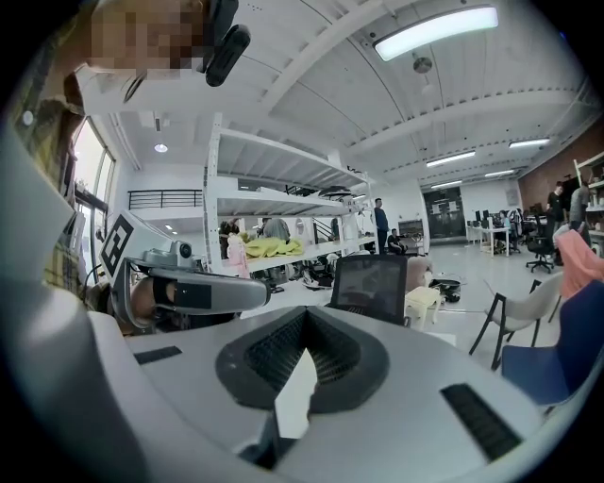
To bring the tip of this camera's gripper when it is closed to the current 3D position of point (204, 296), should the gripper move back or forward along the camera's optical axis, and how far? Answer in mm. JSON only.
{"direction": "back", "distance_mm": 21}

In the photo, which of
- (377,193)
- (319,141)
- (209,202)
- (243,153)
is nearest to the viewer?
(209,202)

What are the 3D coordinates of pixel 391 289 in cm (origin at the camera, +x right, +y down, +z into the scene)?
(49.0, 29.9, 71.2)

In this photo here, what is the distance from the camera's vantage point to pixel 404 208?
4487 millimetres

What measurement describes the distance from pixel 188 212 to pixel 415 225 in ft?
30.25

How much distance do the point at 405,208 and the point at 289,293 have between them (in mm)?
5169

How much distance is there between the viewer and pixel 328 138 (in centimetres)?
230.0

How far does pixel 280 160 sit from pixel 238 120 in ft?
3.16

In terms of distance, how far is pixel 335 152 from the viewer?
238.5 centimetres

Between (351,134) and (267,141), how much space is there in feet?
7.02

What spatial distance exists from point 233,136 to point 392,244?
497.6cm

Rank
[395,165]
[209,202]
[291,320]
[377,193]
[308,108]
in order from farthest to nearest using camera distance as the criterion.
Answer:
1. [377,193]
2. [395,165]
3. [308,108]
4. [209,202]
5. [291,320]

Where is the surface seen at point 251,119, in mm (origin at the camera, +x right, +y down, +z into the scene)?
(-673, -1480, 1427)

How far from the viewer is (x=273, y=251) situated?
100.0 cm

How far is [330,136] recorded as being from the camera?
2307mm

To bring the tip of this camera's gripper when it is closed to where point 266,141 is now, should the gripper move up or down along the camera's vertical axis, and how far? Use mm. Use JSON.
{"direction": "up", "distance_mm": 744}

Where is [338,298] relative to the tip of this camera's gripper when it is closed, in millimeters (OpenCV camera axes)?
(241, 381, 832)

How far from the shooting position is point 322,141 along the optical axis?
2.19 m

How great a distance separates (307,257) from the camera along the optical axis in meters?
1.04

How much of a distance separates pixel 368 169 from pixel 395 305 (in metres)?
3.91

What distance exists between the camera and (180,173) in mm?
5032

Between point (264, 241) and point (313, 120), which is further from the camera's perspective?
point (313, 120)

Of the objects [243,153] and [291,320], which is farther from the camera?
[243,153]

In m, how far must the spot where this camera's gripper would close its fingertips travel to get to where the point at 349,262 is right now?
0.94

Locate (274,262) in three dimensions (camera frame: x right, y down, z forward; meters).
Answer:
(-0.195, 0.164, 0.880)

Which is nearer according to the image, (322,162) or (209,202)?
(209,202)

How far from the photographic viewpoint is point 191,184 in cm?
539.0
